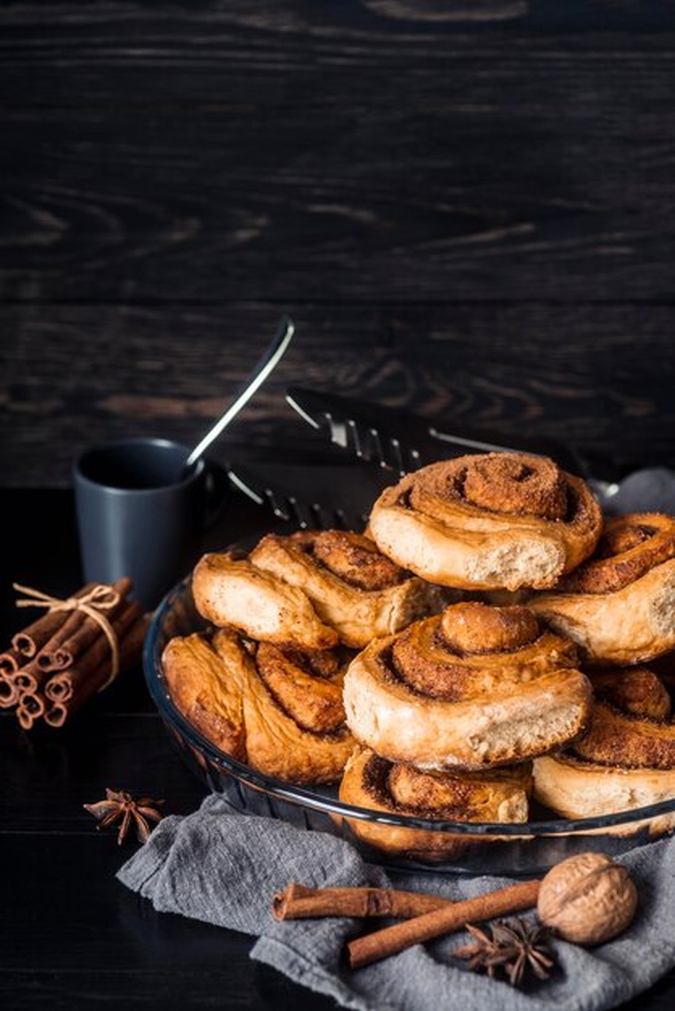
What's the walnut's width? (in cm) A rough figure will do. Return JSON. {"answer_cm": 4}
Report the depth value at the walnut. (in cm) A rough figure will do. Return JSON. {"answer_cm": 79}
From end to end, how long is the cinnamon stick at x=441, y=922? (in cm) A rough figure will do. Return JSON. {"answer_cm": 7}
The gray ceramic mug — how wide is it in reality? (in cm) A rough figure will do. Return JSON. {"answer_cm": 7}
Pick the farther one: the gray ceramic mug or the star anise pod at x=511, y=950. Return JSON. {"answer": "gray ceramic mug"}
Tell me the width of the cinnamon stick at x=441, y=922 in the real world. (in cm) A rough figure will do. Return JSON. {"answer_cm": 1}
